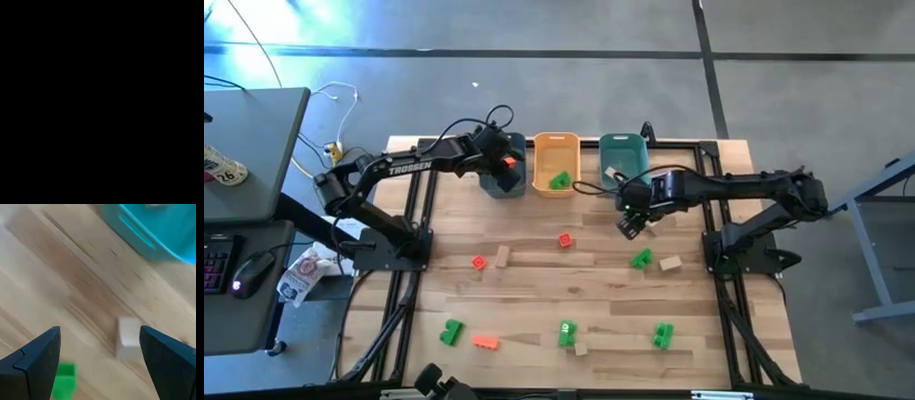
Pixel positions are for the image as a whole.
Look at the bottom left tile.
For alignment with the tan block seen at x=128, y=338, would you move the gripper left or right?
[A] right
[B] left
A
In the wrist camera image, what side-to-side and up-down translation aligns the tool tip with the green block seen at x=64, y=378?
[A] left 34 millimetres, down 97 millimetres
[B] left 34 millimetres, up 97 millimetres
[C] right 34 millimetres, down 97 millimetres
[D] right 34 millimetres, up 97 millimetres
A
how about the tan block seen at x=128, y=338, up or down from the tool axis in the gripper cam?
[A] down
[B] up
A
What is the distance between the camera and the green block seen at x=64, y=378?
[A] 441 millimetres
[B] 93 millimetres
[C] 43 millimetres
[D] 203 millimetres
D
